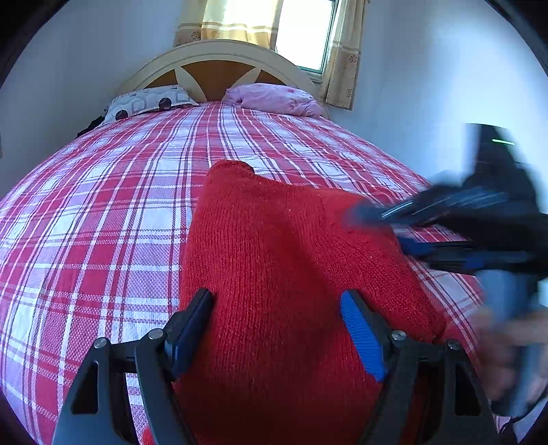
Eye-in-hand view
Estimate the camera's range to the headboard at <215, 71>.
about 117.7 cm
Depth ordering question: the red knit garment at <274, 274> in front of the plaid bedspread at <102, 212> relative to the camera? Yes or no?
yes
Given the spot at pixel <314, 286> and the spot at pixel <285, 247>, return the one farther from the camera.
the spot at pixel <285, 247>
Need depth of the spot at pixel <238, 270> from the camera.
about 11.8 cm
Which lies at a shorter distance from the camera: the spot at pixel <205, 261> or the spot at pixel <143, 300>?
the spot at pixel <205, 261>
